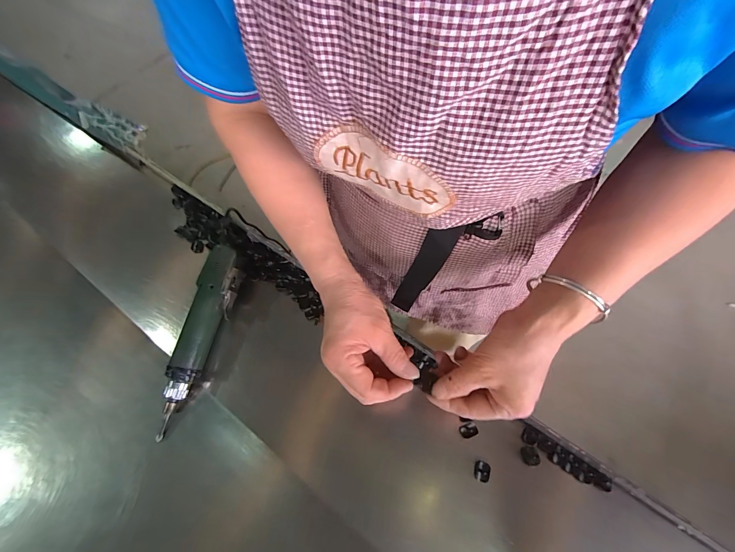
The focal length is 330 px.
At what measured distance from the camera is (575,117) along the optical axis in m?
0.16

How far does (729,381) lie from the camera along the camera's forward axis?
1.12 meters

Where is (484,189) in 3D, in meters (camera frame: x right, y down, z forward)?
(0.078, -0.058, 0.218)

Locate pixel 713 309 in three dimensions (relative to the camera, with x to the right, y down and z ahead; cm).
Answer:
(131.8, 12.9, 124.6)

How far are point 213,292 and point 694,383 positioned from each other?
1.59m

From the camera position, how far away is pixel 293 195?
0.33 metres

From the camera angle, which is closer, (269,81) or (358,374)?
(269,81)

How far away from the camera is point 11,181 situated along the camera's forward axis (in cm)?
110.8

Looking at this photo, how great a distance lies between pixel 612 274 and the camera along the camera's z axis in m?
0.27

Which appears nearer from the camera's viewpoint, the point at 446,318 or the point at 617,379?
the point at 446,318

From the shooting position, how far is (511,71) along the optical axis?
153 mm

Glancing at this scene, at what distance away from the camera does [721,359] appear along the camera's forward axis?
116.4 cm

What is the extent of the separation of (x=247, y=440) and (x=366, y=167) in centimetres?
212.2

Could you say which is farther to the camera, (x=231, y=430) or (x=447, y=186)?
(x=231, y=430)

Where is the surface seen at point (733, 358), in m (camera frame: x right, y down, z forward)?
(1.287, 0.290, 1.150)

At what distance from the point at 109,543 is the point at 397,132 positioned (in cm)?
190.6

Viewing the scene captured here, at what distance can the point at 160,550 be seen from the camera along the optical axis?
144.9cm

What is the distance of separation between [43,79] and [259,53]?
2.839 feet

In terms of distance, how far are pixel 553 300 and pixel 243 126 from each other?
328mm

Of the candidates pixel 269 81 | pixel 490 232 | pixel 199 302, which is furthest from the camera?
pixel 199 302

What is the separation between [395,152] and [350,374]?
0.18 m

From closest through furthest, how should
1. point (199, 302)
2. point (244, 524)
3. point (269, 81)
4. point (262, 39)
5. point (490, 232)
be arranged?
point (262, 39), point (269, 81), point (490, 232), point (199, 302), point (244, 524)

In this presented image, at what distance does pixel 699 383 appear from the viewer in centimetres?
115.9
